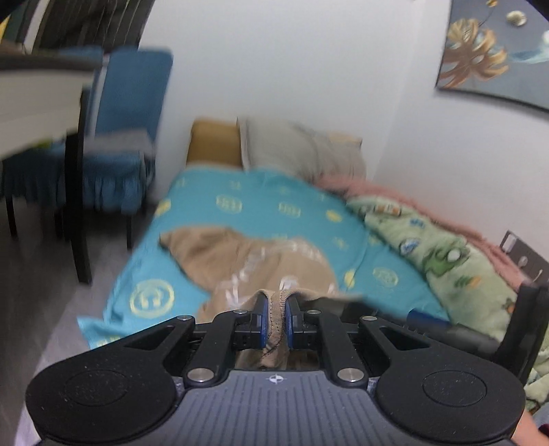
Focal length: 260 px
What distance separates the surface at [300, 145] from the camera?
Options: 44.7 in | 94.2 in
44.7 in
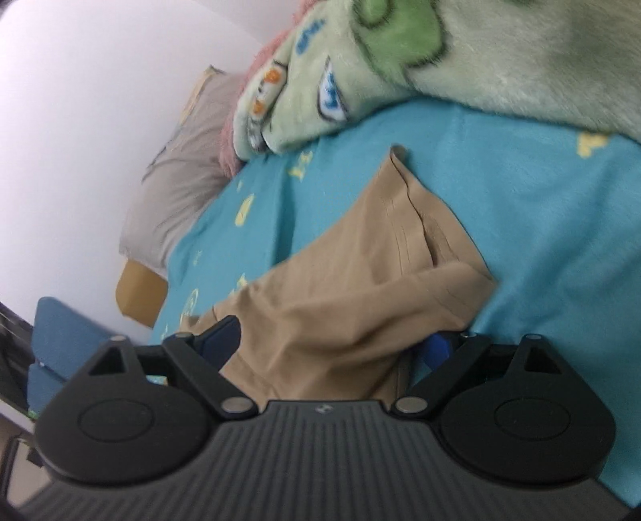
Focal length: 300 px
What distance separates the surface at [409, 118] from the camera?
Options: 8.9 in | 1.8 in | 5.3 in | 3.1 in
8.9 in
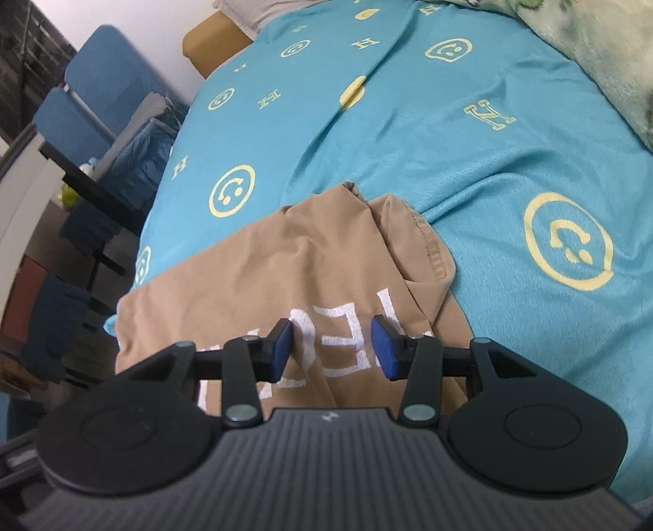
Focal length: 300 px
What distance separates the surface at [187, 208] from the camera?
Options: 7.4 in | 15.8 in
15.8 in
